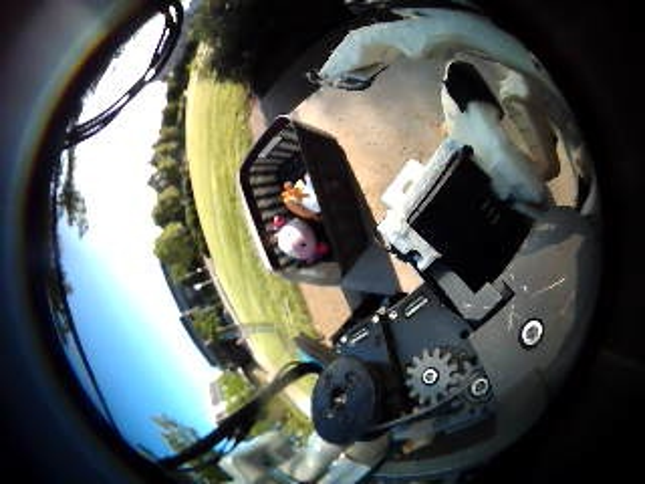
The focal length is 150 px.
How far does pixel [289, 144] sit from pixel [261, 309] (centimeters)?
409.1

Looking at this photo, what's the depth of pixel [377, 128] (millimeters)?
262

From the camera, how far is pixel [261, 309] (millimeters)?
3564

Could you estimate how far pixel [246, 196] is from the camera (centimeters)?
43.7

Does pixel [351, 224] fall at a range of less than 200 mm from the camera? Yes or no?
No

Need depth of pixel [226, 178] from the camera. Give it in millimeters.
2413

